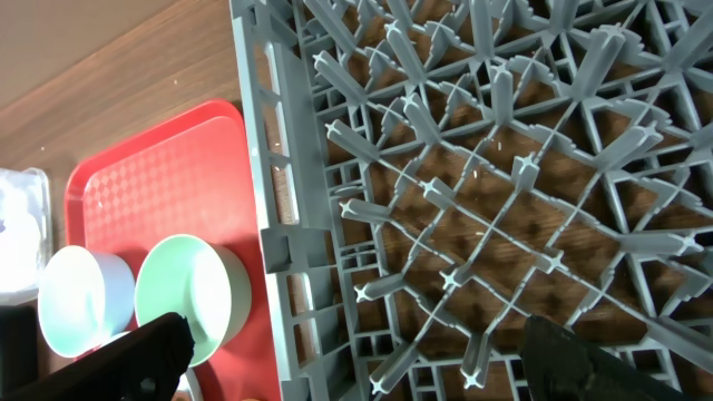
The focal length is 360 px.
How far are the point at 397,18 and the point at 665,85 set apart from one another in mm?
188

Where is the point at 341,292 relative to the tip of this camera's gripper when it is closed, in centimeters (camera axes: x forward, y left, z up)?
(20.6, 0.9, -4.3)

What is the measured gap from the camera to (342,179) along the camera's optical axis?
12.28 inches

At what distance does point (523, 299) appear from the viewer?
0.842 feet

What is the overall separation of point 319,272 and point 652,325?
0.216m

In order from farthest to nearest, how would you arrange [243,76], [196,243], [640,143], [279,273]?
[196,243] > [243,76] > [279,273] > [640,143]

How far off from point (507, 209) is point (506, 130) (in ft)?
0.204

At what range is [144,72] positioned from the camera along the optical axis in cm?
45.0

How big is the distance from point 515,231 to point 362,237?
0.393 ft

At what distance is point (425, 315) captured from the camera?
0.925 ft

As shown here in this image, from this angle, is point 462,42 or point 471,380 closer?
point 471,380

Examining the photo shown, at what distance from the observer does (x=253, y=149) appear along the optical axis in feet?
0.800

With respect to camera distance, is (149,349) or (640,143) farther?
(640,143)

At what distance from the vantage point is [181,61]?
1.397 ft

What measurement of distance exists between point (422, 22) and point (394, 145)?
0.359 ft

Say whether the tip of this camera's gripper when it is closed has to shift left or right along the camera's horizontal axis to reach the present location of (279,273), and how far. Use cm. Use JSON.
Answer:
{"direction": "left", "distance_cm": 4.7}

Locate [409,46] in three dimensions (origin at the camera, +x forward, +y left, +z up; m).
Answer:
(0.237, -0.038, 0.101)

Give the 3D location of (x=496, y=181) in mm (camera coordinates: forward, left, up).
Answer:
(273, -109, 14)

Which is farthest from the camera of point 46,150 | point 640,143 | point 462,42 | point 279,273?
point 46,150

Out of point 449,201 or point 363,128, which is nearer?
point 449,201

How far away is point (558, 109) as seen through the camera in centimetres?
25.7

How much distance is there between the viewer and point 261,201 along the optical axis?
0.238m

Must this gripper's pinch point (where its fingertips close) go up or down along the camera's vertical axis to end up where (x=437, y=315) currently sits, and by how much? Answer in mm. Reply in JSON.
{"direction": "down", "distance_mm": 49}

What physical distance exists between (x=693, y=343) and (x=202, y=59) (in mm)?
477

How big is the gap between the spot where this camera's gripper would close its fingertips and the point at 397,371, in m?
0.149

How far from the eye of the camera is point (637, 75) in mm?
236

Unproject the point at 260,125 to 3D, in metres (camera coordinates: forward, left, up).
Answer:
(0.249, 0.064, 0.051)
